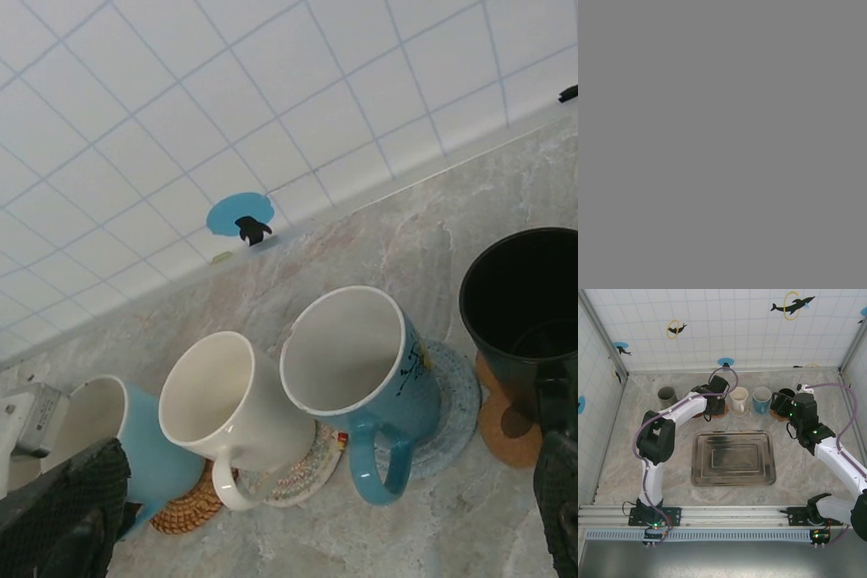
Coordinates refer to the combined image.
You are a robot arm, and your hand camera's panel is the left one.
Prompt: Which gripper-frame move puts the fingers right at the woven coaster at 187,516, in millimeters?
Response: 116 left, then 268 down, then 196 forward

Prompt: The blue mug at 365,363 — depth, in millimeters? Number only.
Response: 338

Prompt: Q: how far are the fingertips from the black mug at 546,313, in millimeters? Number only.
Response: 260

Prompt: Looking at the gripper, is the blue mug at 365,363 off to its left or its right?
Response: right

